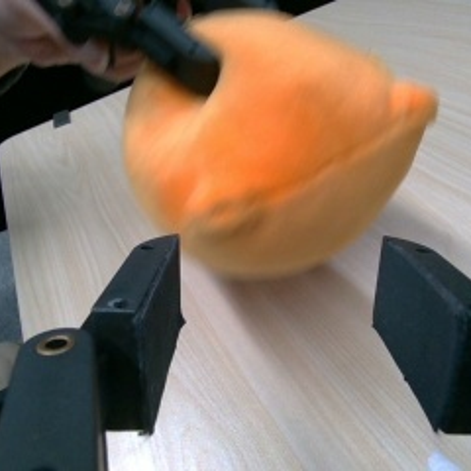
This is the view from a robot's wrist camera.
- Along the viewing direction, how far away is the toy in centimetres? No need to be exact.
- 15 centimeters
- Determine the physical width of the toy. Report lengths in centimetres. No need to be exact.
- 12 centimeters
